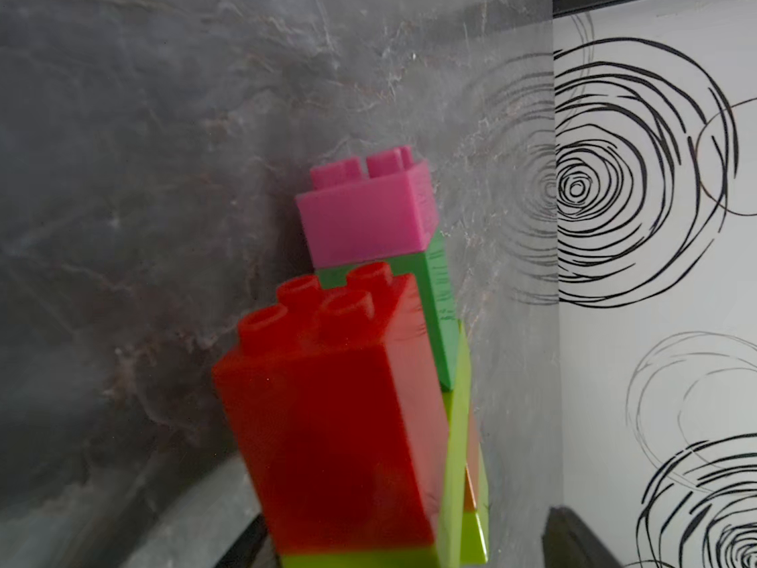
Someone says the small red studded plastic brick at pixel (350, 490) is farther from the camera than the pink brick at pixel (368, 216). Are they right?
No.
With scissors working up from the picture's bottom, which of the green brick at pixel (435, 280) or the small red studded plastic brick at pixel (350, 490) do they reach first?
The small red studded plastic brick.
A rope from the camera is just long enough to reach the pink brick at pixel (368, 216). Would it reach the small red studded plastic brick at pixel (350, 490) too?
Yes.
